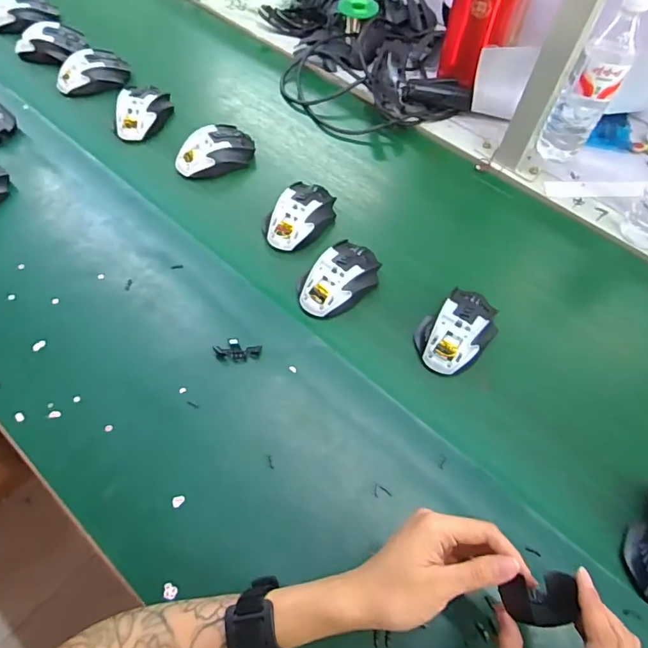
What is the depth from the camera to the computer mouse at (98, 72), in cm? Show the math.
Opposite edges: (56, 84), (130, 69)
True span across the view ≈ 12.5 cm
Span in the image = √((130 − 56)² + (84 − 69)²) = 76 px
Focal length ≈ 470 px
Distance = focal length × true span / span in the image = 470 × 12.5 / 76 = 77.3 cm
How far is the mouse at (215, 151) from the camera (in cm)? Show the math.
Opposite edges: (178, 151), (255, 151)
True span across the view ≈ 11.2 cm
Span in the image = 255 − 178 = 77 px
Distance = focal length × true span / span in the image = 470 × 11.2 / 77 = 68.4 cm
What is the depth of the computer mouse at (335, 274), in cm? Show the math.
Opposite edges: (302, 310), (371, 250)
True span across the view ≈ 11.2 cm
Span in the image = √((371 − 302)² + (310 − 250)²) = 91 px
Distance = focal length × true span / span in the image = 470 × 11.2 / 91 = 57.8 cm
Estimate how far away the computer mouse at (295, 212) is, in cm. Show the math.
Opposite edges: (266, 218), (335, 217)
True span across the view ≈ 9.3 cm
Span in the image = √((335 − 266)² + (218 − 217)²) = 69 px
Distance = focal length × true span / span in the image = 470 × 9.3 / 69 = 63.3 cm
